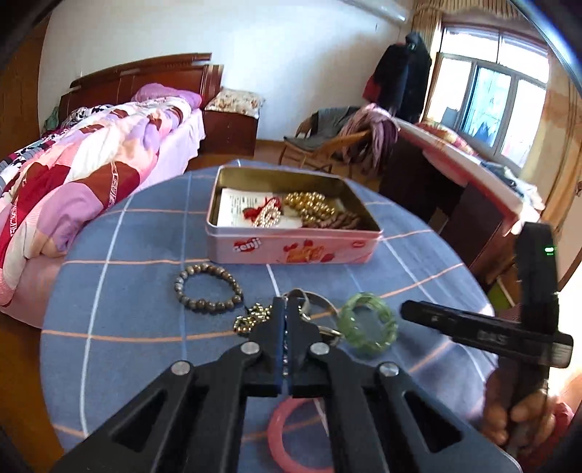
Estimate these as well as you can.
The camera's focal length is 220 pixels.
How far is point (263, 243) from the watch at (309, 300)? [centimeters]
Answer: 7.2cm
I'd like the distance from the camera to the dark desk at (454, 189). [centimeters]
Answer: 129.4cm
What's the as-the-crow-flies distance from the pink tin at (291, 251) to the dark desk at (454, 189)? [centimeters]
Answer: 173.8cm
Quick one: depth of the pink tin at (291, 251)? [centimeters]
Answer: 23.3cm
Nearer to camera: point (377, 379), or point (381, 230)?
Answer: point (377, 379)
Along the viewing direction, how far away is the watch at (309, 300)? [centimeters]
Answer: 21.3cm
What is the distance between the camera and point (263, 243)? [centimeters]
Answer: 22.0cm
